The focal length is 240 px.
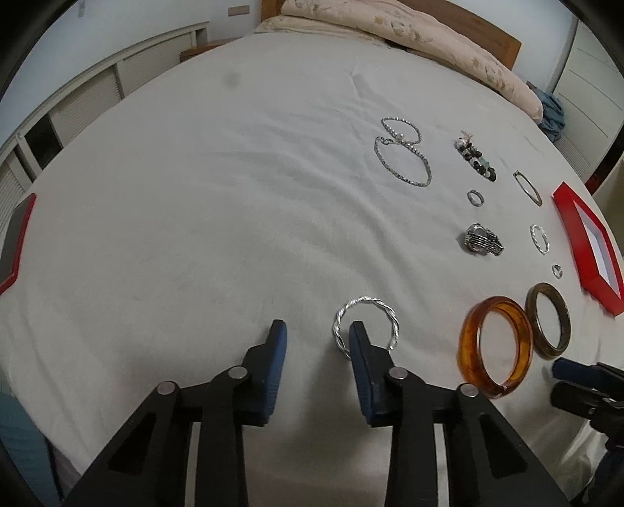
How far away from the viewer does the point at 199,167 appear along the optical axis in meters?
0.198

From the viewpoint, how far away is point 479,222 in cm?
20.1

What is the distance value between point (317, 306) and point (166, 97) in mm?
480

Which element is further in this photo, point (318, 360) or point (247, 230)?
point (247, 230)

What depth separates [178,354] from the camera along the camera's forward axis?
12.0cm

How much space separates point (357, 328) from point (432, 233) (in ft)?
0.394

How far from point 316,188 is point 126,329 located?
182mm

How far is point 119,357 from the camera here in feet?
0.362

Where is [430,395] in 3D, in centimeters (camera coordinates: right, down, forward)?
(4.0, 4.6, 6.9)

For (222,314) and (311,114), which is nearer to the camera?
(222,314)

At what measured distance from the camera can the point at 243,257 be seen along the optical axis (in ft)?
0.513

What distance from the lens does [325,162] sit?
0.700ft

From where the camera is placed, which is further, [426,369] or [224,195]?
[224,195]

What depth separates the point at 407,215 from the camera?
190 mm

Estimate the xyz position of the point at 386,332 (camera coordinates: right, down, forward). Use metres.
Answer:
(0.043, 0.041, 0.141)

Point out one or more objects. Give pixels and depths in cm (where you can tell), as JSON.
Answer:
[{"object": "white bed", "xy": [195, 195], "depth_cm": 18.0}, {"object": "twisted silver bangle", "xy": [367, 326]}]

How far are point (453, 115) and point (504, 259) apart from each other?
0.357 m

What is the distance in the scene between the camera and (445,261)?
0.172 m
